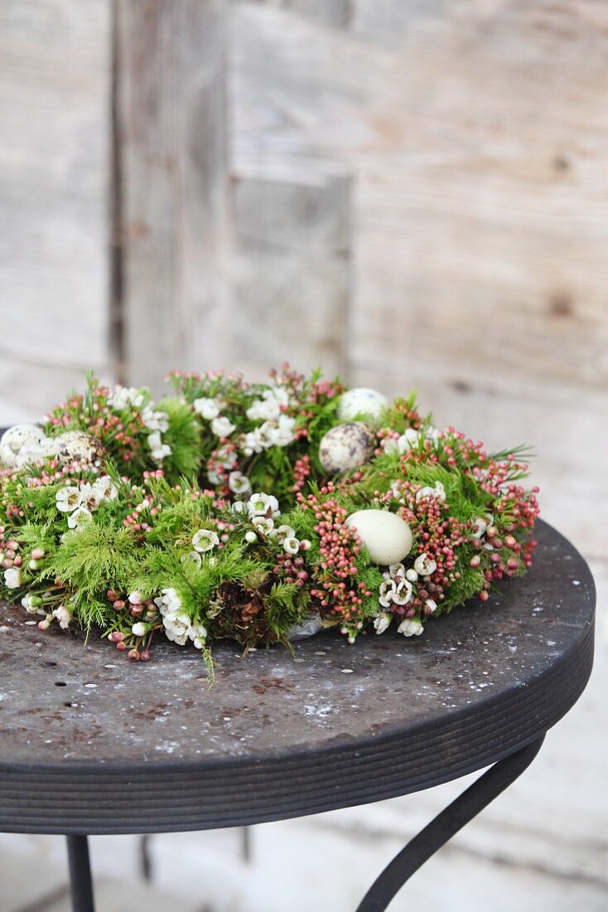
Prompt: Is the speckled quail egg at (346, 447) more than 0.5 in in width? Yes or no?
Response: yes

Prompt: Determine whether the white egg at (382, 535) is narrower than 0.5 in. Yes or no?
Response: no

